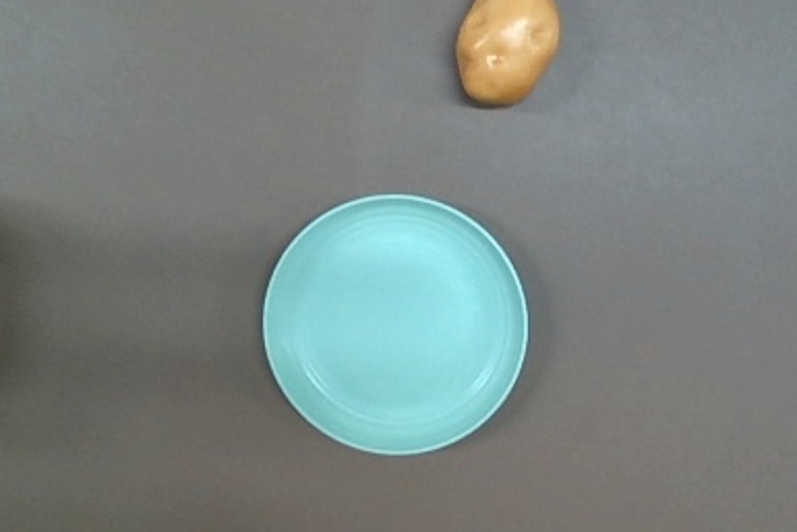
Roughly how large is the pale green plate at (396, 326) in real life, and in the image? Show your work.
Physical span ≈ 20.0 cm
Edge pixels: (261, 324), (528, 324)
Apparent span = 528 − 261 = 267 px
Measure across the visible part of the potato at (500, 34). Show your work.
Physical span ≈ 6.6 cm
Edge pixels: (465, 16), (552, 60)
Apparent span = √((552 − 465)² + (60 − 16)²) = 97 px
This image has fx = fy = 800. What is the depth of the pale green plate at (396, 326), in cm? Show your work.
Depth = focal length × physical span ÷ apparent span = 800 × 20.0 ÷ 267 = 59.9 cm
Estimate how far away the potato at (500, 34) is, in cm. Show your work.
Depth = focal length × physical span ÷ apparent span = 800 × 6.6 ÷ 97 = 54.4 cm
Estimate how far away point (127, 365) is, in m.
0.629
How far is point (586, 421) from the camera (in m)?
0.626
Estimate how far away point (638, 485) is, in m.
0.633
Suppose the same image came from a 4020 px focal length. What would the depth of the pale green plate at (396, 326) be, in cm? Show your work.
Depth = focal length × physical span ÷ apparent span = 4020 × 20.0 ÷ 267 = 301.1 cm
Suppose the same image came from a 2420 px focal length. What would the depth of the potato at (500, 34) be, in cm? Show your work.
Depth = focal length × physical span ÷ apparent span = 2420 × 6.6 ÷ 97 = 164.7 cm
